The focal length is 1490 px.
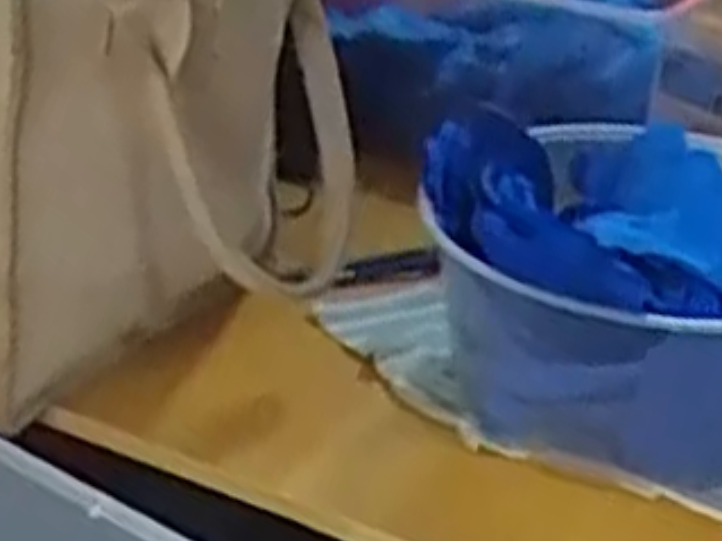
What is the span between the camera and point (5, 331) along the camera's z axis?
2.279 ft

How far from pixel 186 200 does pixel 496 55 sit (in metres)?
0.38

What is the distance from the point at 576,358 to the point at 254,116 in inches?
8.42

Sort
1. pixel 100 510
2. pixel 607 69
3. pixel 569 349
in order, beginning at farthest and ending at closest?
pixel 607 69 > pixel 569 349 > pixel 100 510

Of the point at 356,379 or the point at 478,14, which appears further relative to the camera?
the point at 478,14

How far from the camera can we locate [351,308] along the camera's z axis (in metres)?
0.82

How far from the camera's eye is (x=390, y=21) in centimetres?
102.3

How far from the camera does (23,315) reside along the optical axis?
69.3cm

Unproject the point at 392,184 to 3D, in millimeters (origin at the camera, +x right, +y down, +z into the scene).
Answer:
(22, -58, 1013)

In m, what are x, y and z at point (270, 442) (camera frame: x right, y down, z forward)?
(-0.042, 0.081, 0.710)

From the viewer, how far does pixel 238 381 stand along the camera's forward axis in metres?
0.75

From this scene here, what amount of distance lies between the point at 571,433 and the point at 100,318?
0.22 meters

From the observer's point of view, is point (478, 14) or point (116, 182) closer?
point (116, 182)

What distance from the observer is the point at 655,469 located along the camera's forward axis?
2.220 ft

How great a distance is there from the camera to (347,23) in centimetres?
104.5

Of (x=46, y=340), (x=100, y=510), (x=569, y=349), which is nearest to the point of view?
(x=100, y=510)

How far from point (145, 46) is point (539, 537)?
27.4 cm

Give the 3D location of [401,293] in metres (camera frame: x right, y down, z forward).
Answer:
(0.023, 0.013, 0.828)

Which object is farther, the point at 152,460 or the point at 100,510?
the point at 152,460

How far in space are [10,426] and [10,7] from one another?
0.20 metres

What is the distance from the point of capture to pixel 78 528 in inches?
19.30

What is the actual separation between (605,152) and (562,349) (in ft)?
0.64

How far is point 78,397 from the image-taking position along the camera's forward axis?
2.389 ft
